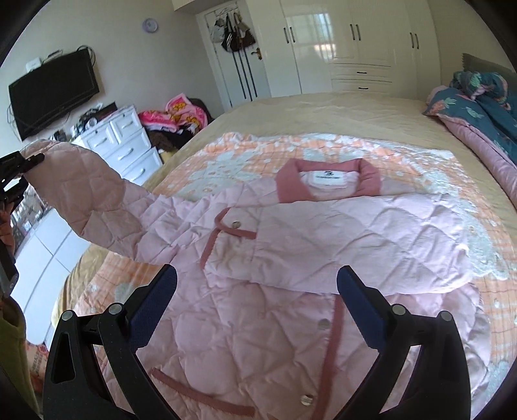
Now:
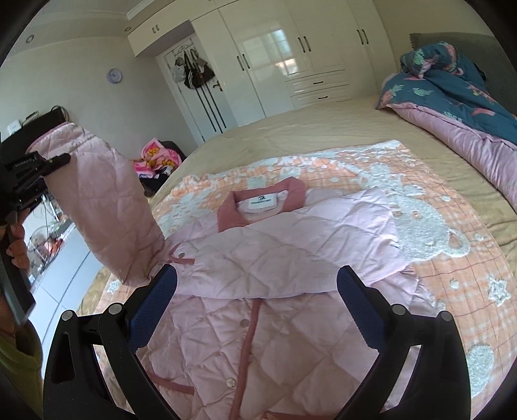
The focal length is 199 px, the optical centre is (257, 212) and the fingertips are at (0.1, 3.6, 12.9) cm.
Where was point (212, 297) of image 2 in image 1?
[282, 287]
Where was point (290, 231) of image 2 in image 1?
[377, 219]
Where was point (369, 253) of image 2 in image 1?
[452, 260]
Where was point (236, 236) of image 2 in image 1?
[312, 213]
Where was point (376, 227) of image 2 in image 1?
[456, 235]
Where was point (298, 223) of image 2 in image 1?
[385, 212]
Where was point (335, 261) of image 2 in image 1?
[425, 262]
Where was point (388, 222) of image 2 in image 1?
[463, 232]
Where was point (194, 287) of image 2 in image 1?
[258, 270]
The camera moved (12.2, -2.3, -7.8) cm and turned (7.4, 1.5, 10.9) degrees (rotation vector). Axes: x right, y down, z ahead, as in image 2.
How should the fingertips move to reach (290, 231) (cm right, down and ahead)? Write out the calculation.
In image 1: (377, 219)
Lens distortion: too large to triangulate
Depth ≈ 33.9 cm
Right of the camera = (x - centre x) · depth / focal length = (290 - 257) · 33.9 / 199 = 5.6 cm
Down from the camera = (y - centre y) · depth / focal length = (231 - 212) · 33.9 / 199 = 3.2 cm
From the fingertips = (right, down, depth) - fingertips = (5.6, 3.2, 33.9) - (0.1, 3.6, 12.9) = (5.5, -0.4, 21.0) cm
If I closed now, would that point be between the fingertips? no
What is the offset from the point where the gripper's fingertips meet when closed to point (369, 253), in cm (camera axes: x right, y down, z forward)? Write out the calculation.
In image 1: (452, 260)
Lens distortion: too large to triangulate
Depth ≈ 25.0 cm
Right of the camera ≈ 16.2 cm
Down from the camera ≈ 5.9 cm
From the fingertips = (right, down, depth) - fingertips = (16.2, 5.9, 25.0) - (0.1, 3.6, 12.9) = (16.1, 2.3, 12.1) cm
If I closed now, would that point be between the fingertips? no
